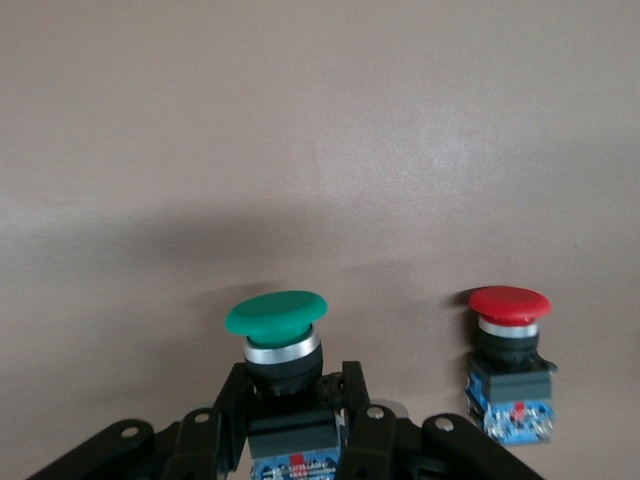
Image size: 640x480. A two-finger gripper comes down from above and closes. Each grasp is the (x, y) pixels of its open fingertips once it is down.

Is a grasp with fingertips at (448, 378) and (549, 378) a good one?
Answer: Yes

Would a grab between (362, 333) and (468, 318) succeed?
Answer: No

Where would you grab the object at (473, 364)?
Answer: [[448, 360], [551, 354]]

